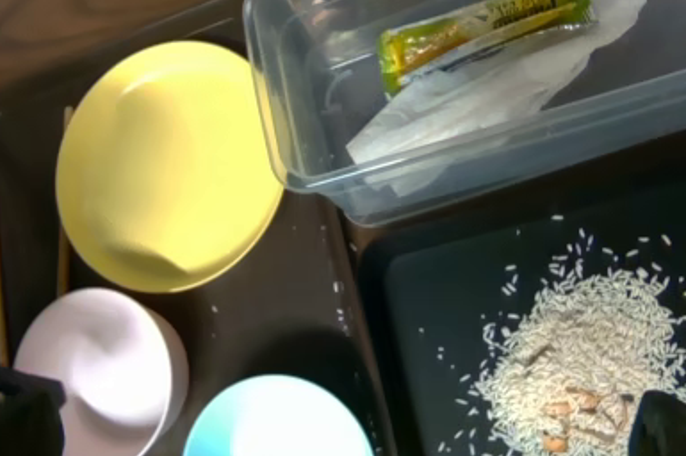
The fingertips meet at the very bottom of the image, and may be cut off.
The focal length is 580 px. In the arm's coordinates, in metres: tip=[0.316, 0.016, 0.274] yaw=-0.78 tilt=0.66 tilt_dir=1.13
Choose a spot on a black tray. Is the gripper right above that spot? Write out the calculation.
Black tray: pixel (433, 276)
Going straight down, the gripper lands at: (452, 369)
Error right in the image ≈ -0.010 m
Error up in the image ≈ 0.059 m
Image right, in the arm's axes = (cos(yaw), sin(yaw)) = (cos(-0.78), sin(-0.78)) = (0.711, -0.703)
Image up, in the arm's axes = (-sin(yaw), cos(yaw)) = (0.703, 0.711)
Move = error right × image right + error up × image up = -0.010 × (0.711, -0.703) + 0.059 × (0.703, 0.711) = (0.034, 0.049) m
Goal = tip + move = (0.316, 0.016) + (0.034, 0.049) = (0.350, 0.065) m
Length of the move = √(0.034² + 0.049²) = 0.060 m
Lined up (within 0.02 m)? 0.060 ≥ 0.02, so no
